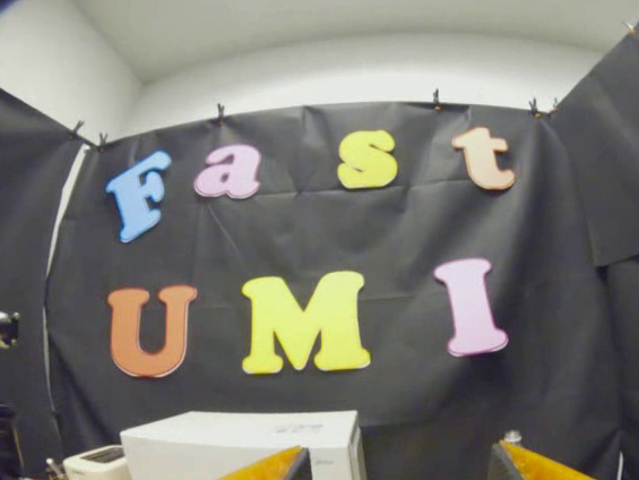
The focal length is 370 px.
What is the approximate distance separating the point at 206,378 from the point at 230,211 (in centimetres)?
58.0

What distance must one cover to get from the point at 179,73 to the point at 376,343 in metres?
2.419

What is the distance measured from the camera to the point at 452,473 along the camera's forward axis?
2.291 feet

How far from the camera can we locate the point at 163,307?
100.8cm

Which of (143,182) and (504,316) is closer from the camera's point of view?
(504,316)

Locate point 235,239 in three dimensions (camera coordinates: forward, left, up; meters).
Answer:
(1.102, 0.261, 0.009)

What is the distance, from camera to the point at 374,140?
3.860 feet

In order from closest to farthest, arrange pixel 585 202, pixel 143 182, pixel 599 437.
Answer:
pixel 599 437 < pixel 585 202 < pixel 143 182

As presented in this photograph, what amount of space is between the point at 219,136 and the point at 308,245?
0.597 m

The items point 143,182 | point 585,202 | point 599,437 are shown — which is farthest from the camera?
point 143,182

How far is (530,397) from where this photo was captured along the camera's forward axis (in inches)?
29.29

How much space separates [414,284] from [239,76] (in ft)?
6.013

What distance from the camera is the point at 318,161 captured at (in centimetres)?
117.8

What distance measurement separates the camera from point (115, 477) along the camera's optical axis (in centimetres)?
48.1

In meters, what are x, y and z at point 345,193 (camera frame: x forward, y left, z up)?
(1.123, -0.077, 0.168)

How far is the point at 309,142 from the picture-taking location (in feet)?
3.963

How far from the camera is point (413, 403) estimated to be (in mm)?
801

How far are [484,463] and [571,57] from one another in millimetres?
2663

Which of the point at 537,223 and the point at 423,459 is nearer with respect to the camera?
the point at 423,459

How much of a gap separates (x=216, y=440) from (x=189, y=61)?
8.477 ft

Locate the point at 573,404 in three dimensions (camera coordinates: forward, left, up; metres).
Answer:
(0.678, -0.667, -0.475)

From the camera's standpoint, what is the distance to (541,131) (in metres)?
1.096

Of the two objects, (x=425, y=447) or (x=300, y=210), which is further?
(x=300, y=210)
